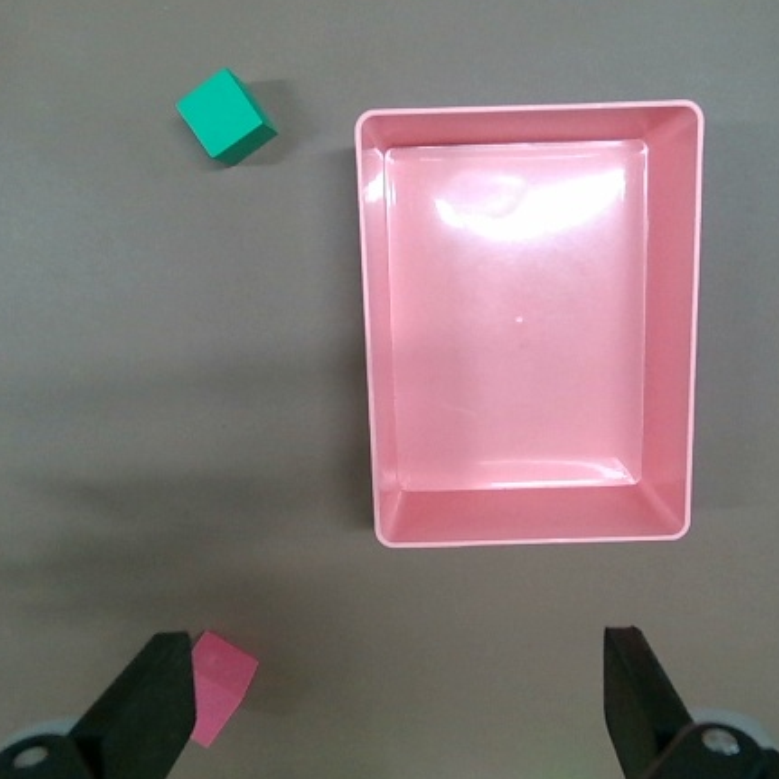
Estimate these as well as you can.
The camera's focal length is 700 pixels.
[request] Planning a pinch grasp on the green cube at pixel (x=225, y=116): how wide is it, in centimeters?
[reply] My estimate is 5.3 cm.
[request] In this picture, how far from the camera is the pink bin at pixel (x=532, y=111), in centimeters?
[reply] Looks like 49.2 cm.
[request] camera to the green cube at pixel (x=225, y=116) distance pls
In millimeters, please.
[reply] Approximately 529 mm.
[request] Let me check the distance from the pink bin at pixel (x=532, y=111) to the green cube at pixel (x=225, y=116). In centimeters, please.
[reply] ~23.2 cm
